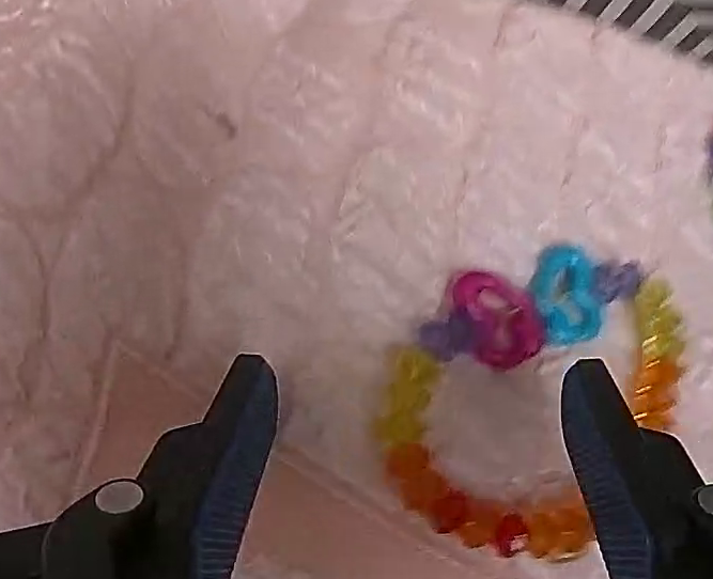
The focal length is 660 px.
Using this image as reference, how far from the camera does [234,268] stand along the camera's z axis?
136 mm

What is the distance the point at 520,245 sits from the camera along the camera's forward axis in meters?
0.146

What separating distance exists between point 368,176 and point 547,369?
0.191 ft

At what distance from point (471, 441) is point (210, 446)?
6.0 cm

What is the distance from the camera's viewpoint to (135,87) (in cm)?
13.2

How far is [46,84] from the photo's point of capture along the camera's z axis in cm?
12.3

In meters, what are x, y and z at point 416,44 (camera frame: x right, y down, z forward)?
(0.015, -0.062, 0.159)

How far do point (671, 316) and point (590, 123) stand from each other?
0.178 feet

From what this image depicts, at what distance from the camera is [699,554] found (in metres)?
0.069

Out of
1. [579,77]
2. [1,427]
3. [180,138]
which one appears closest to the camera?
[1,427]

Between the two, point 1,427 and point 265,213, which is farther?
point 265,213

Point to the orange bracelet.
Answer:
(520, 407)

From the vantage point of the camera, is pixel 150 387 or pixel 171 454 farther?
pixel 150 387

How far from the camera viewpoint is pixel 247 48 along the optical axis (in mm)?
152

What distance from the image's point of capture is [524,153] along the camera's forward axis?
15.3 centimetres

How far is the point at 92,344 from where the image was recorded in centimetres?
12.4

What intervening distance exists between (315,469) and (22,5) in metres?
0.145

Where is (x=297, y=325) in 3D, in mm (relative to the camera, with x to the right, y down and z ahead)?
(-12, 7, 135)
